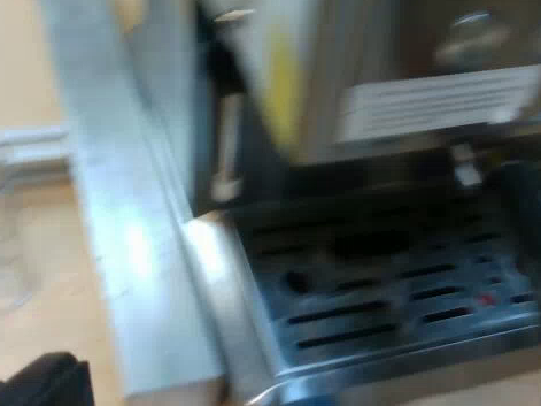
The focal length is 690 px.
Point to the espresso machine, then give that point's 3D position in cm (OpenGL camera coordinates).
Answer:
(415,89), at (4.4, 3.4, -21.2)

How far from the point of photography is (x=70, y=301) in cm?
43.3

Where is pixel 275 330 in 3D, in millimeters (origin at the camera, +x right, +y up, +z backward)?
(2, -69, -376)

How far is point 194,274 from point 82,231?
0.347ft

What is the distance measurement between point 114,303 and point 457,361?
0.194 meters

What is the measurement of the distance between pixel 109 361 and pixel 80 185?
0.106 m

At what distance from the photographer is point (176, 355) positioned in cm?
36.6

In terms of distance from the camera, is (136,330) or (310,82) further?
(136,330)

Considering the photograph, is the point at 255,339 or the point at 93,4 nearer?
the point at 255,339

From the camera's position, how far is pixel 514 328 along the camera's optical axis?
40.0 cm

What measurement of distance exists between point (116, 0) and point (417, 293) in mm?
343

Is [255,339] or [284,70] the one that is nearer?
[284,70]

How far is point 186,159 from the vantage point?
0.386 m

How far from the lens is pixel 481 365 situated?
1.310 ft

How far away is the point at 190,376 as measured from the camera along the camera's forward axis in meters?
0.359

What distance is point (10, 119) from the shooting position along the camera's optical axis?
515 millimetres

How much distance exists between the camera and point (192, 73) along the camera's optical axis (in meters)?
0.334

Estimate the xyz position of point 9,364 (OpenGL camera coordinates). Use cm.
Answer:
(-14.8, -9.2, -40.4)
